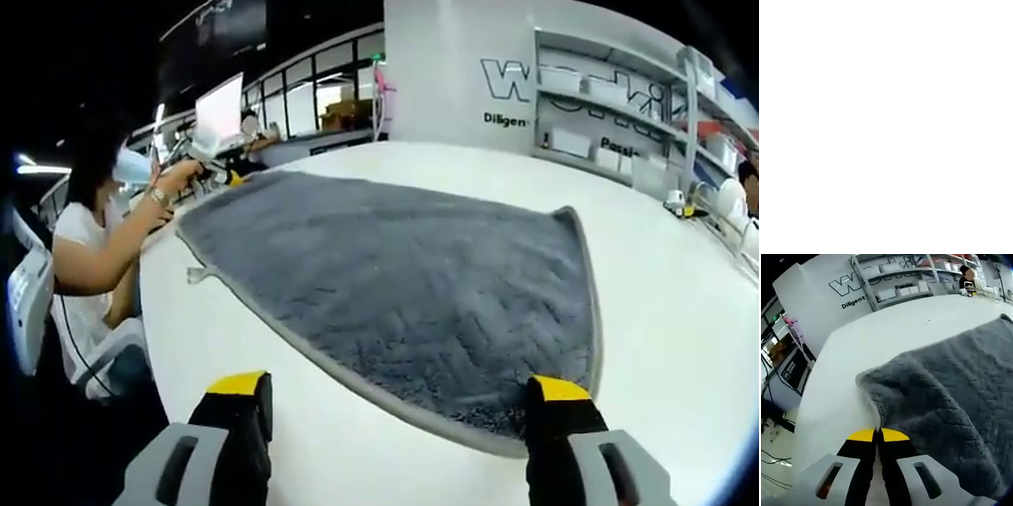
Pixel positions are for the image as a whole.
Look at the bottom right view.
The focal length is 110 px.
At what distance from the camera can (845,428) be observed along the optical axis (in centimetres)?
15.3

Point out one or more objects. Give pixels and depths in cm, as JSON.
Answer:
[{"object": "grey towel", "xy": [959, 390], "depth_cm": 13.2}, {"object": "white table", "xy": [864, 343], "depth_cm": 34.9}]

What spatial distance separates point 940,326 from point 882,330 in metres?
0.211

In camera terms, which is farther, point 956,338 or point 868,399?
point 956,338

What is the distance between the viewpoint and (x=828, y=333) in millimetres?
2030

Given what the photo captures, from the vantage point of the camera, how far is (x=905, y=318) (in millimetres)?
420

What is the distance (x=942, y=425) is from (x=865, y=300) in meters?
2.604

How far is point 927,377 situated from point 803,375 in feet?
7.622

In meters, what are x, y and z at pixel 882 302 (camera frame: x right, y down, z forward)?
(-0.060, -1.449, 1.720)

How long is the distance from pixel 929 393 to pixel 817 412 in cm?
21.8

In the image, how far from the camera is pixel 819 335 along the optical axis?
1.936 m

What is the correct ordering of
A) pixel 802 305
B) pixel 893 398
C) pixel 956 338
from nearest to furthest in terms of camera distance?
pixel 893 398 < pixel 956 338 < pixel 802 305

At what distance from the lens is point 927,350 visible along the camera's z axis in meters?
0.211

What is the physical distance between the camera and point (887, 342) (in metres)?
0.301

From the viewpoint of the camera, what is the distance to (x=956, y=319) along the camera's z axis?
29.7 cm

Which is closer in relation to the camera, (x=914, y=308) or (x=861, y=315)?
(x=914, y=308)

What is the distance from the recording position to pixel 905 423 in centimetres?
12.4

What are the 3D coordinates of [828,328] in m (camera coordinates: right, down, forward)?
(-1.236, -1.126, 1.969)
